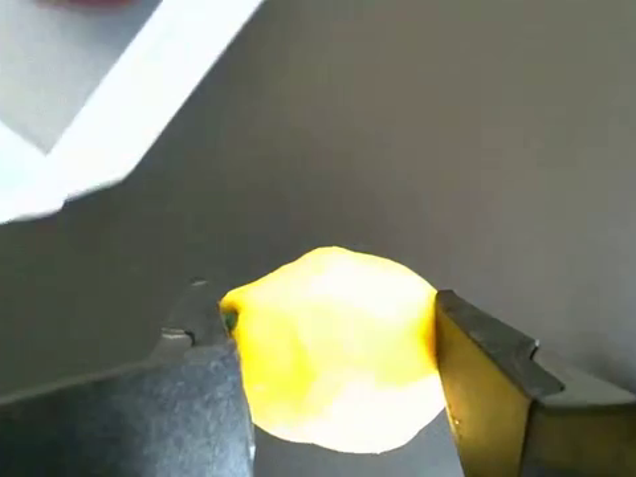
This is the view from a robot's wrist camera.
Query: Identify whichever of the yellow lemon at (330, 345) and the spot at (351, 24) lies farther from the camera. Format: JSON
Result: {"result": "spot at (351, 24)"}
Query: Which of the two, the spot at (358, 367) or the spot at (439, 68), is further from the camera? Format: JSON
Result: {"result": "spot at (439, 68)"}
Query: What's the depth to the spot at (529, 225)? Measure in mm. Roughly is fine. Format: JSON
Result: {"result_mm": 190}
Query: So how far away from us is the spot at (12, 249) in this picture? Measure in mm. Roughly is fine. Format: JSON
Result: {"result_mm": 196}
Query: What depth does the camera see the spot at (54, 329) at? Measure in mm. Roughly is fine. Format: JSON
Result: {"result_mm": 200}
Query: How far apart are the spot at (12, 249) and the yellow lemon at (330, 345) in real space, point to point? Measure in mm. Roughly is fine. Format: JSON
Result: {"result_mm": 174}
Query: What depth would a depth sensor at the camera report for the spot at (347, 221)? Measure in mm. Roughly is fine. Format: JSON
Result: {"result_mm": 191}
Query: how far the spot at (358, 367) from the spot at (54, 329)
Measure in mm. Roughly is fine. Format: JSON
Result: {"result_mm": 168}
